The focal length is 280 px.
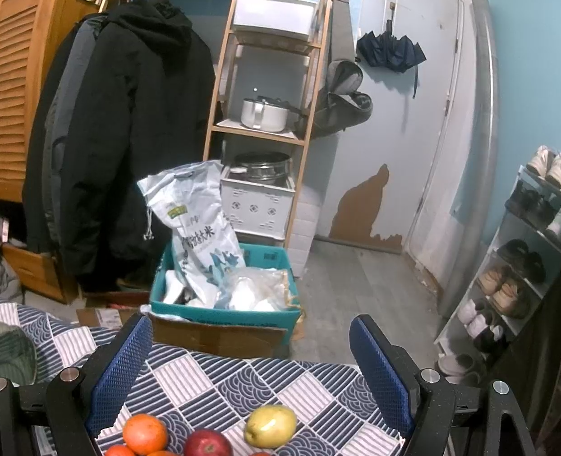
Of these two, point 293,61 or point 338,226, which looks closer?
point 293,61

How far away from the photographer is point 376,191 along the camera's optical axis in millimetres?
1704

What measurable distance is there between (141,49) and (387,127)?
1409mm

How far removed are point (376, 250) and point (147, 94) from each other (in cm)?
170.8

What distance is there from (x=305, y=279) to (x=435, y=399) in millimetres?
1361

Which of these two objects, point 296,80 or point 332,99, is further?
point 296,80

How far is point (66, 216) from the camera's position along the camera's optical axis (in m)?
0.538

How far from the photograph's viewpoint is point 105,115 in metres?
0.522

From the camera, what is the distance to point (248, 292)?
65.4 cm

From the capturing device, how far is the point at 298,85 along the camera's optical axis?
0.985m

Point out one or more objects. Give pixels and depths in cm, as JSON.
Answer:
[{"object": "yellow-green pear", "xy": [271, 426], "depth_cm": 31.0}]

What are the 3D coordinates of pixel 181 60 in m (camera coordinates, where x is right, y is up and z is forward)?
(-0.292, 0.533, 0.720)

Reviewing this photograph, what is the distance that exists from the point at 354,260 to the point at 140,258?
1.310 metres

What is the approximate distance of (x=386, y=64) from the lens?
1.277 meters

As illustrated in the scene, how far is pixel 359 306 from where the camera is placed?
4.216ft

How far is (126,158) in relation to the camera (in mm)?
602

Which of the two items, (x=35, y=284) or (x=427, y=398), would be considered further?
(x=35, y=284)

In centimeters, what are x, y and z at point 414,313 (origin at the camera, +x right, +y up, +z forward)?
(72.1, -43.7, 131.2)
